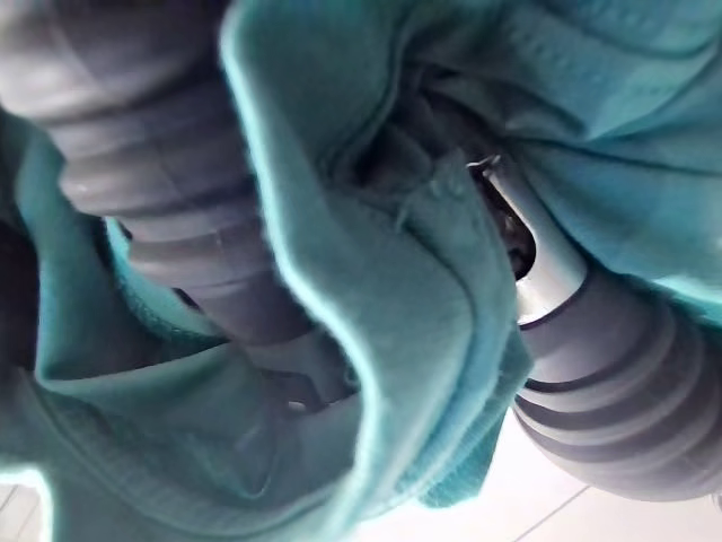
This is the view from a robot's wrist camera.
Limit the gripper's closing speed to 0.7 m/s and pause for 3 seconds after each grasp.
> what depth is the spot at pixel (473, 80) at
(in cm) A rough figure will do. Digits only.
6
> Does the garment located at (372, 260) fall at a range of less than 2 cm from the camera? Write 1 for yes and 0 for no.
0
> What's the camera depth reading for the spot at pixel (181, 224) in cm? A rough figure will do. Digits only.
5
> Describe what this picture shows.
A close-up shows bunched-up cloth around two dark ribbed gripper parts, with a pale tiled surface visible below.
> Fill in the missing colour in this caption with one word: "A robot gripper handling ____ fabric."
Teal
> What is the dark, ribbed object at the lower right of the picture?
It is a dark grey ribbed, bellows-like part with a metal piece at its end, probably part of the gripper.
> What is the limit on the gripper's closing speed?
The gripper's closing speed is limited to 0.7 m/s.
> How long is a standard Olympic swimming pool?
A standard Olympic swimming pool is 50 metres long.
